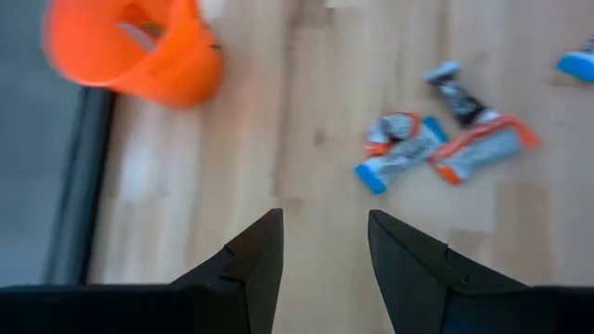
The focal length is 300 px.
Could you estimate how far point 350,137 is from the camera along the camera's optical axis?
12.53 inches

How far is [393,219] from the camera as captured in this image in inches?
3.78

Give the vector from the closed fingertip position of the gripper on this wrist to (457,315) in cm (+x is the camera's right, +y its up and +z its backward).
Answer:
(2.0, -0.9, 5.3)

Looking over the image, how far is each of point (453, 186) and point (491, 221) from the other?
0.045 m

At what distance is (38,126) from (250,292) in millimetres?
523

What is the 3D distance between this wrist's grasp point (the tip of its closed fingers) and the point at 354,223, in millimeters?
204

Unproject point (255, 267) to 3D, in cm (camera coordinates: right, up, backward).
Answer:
(-0.9, -2.1, -6.5)

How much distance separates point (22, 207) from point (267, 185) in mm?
360

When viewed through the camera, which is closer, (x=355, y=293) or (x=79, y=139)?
(x=355, y=293)

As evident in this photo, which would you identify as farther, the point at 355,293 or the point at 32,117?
the point at 32,117

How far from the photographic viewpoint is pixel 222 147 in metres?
0.352

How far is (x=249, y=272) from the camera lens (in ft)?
0.204

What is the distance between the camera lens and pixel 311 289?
0.306 metres

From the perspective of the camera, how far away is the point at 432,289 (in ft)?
0.212

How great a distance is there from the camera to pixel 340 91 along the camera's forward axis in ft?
1.075

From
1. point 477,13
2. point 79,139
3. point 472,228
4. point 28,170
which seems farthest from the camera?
point 28,170

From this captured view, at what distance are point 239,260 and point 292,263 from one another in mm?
258

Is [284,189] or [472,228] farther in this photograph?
[284,189]

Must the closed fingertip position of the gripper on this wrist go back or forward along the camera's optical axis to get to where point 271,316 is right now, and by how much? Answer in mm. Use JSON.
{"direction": "back", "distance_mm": 27}

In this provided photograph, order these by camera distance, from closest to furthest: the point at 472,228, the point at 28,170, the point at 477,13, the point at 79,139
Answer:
1. the point at 472,228
2. the point at 477,13
3. the point at 79,139
4. the point at 28,170

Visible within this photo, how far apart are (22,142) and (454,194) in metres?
0.571

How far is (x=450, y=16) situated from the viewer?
310mm

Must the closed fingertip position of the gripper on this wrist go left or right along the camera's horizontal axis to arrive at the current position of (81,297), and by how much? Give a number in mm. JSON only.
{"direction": "left", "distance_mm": 36}

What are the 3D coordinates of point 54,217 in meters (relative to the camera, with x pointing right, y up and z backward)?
(-0.318, -0.062, -0.386)

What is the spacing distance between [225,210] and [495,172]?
0.277 metres

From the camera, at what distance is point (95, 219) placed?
37.7 cm

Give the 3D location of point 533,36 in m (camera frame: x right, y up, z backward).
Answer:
(0.227, 0.129, -0.289)
